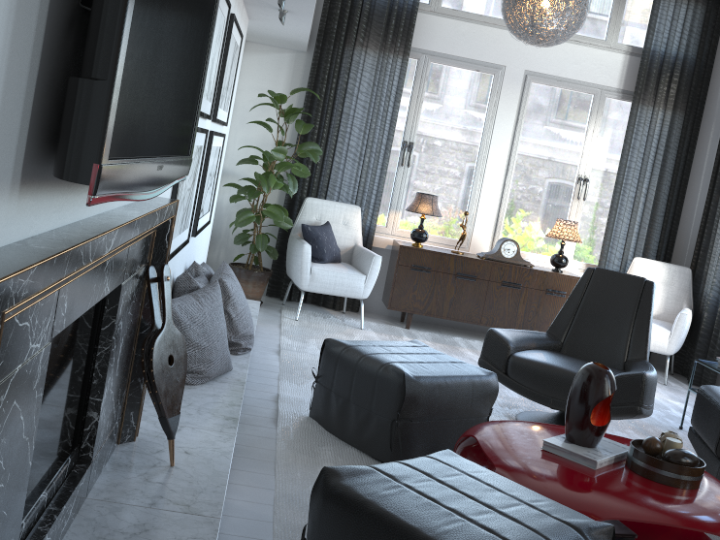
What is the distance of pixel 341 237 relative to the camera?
639 cm

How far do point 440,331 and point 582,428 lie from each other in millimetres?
3657

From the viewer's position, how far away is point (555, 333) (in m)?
4.66

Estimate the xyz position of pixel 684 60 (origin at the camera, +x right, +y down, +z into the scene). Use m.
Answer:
(2.51, -1.62, 6.61)

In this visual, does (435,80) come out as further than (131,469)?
Yes

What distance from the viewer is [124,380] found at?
2549mm

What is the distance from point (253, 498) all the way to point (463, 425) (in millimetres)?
1073

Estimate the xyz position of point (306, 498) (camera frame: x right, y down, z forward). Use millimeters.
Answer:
(-181, 764, 2921)

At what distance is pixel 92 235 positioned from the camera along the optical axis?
1545mm

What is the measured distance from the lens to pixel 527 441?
9.86 ft

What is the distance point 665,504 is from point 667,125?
463cm

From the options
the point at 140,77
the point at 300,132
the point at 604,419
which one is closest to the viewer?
the point at 140,77

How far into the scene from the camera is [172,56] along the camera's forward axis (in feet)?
5.69

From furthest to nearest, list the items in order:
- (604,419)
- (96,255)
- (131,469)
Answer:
1. (604,419)
2. (131,469)
3. (96,255)

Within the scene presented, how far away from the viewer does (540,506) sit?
7.21 feet

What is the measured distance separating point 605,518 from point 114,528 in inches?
54.1

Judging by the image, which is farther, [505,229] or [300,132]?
[505,229]

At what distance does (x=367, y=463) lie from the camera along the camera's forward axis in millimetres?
3371

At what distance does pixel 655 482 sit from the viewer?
2.81 meters

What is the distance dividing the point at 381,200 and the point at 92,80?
5500 mm

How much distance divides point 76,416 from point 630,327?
316 centimetres

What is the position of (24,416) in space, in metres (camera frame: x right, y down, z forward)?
(-0.56, 0.24, 1.44)

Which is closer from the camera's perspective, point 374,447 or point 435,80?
point 374,447
